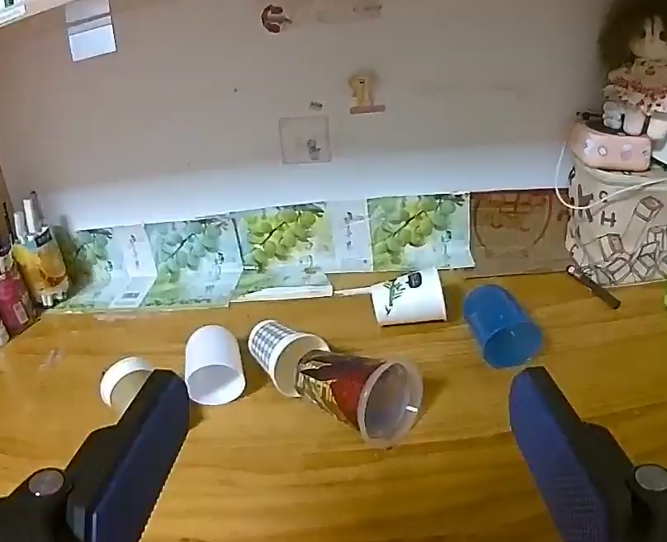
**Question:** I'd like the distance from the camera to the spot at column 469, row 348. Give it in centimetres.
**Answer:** around 58.5 centimetres

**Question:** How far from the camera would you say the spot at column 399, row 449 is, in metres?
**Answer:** around 0.467 metres

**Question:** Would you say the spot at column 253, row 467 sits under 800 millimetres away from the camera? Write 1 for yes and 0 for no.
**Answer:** 1

